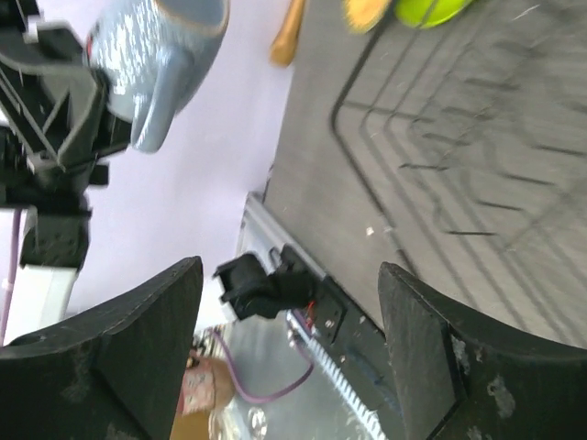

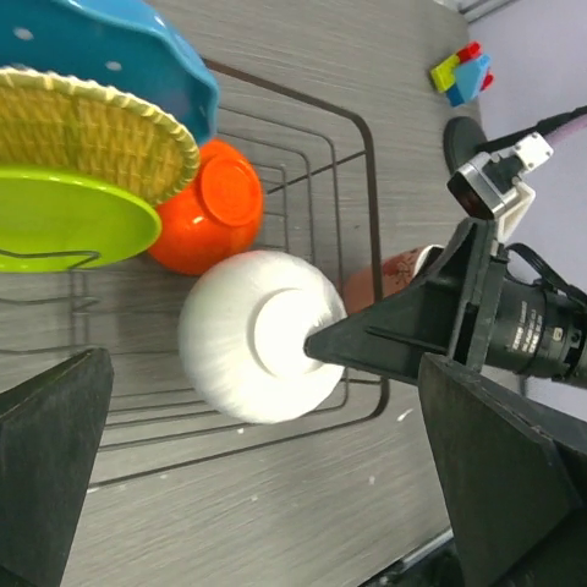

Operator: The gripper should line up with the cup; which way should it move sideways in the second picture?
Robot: right
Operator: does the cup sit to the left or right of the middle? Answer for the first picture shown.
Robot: left
